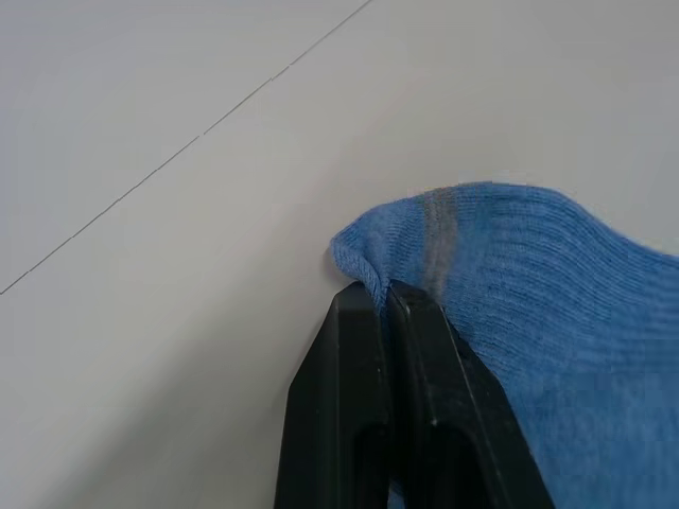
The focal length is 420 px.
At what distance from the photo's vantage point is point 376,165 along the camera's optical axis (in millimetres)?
128

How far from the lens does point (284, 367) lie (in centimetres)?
9.5

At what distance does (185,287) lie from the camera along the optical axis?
0.11m

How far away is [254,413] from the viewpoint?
0.09 metres

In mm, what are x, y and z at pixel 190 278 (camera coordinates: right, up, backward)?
(-38, -7, -109)

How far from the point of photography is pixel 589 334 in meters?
0.09

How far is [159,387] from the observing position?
93 millimetres

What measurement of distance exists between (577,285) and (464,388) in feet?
0.16

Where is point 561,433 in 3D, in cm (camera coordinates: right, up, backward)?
(4.3, -3.5, -8.1)

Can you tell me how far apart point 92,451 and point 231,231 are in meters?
0.06

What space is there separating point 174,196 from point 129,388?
0.06 m

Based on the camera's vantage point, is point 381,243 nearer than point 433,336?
No

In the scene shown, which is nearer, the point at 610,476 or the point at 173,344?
the point at 610,476

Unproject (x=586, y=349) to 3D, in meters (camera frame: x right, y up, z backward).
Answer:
(0.054, -0.021, -0.090)

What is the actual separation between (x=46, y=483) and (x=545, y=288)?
111 millimetres

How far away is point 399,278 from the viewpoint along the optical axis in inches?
3.83

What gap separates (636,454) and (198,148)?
138 mm

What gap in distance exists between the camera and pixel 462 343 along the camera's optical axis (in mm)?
70

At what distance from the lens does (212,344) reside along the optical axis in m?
0.10

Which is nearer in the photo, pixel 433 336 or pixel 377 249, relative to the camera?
pixel 433 336

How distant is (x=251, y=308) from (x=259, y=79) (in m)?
0.10
